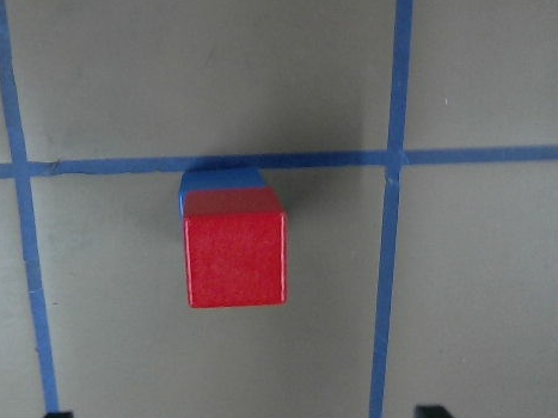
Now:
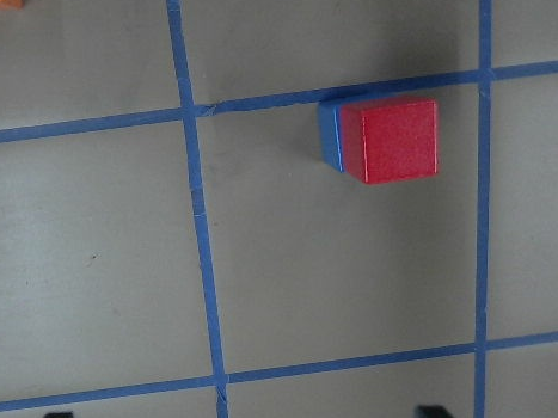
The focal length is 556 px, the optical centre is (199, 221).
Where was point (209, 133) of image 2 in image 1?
[47, 196]
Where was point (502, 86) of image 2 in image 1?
[415, 173]
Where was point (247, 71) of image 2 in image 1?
[96, 126]
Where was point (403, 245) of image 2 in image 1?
[282, 347]
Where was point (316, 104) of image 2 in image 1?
[180, 174]
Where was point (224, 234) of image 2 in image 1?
[65, 316]
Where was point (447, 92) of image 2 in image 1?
[345, 174]
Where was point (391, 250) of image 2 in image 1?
[268, 351]
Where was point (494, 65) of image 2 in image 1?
[406, 146]
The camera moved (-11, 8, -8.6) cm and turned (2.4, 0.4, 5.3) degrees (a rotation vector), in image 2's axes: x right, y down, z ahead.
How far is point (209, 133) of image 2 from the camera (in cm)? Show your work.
Same point in image 1: (47, 196)
Lens distortion: small
Corrected for the turn = (47, 196) rotated by (-2.4, -0.4, -5.3) degrees = (42, 234)
Parallax in x = 42 - 209 = -167 px
Pixels from centre = 42 - 199 = -157 px
Depth = (focal length * move right - pixels from centre * move ahead) / parallax = (556 * (-11) - (-157) * (-8.6)) / (-167) = (-6116 - 1350.2) / (-167) = -7466.2 / (-167) = 44.7 cm
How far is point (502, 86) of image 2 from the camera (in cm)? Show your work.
Same point in image 1: (415, 173)
Lens distortion: small
Corrected for the turn = (415, 173) rotated by (-2.4, -0.4, -5.3) degrees = (406, 177)
Parallax in x = 406 - 502 = -96 px
Pixels from centre = 406 - 199 = 207 px
Depth = (focal length * move right - pixels from centre * move ahead) / parallax = (556 * (-11) - 207 * (-8.6)) / (-96) = (-6116 - (-1780.2)) / (-96) = -4335.8 / (-96) = 45.2 cm
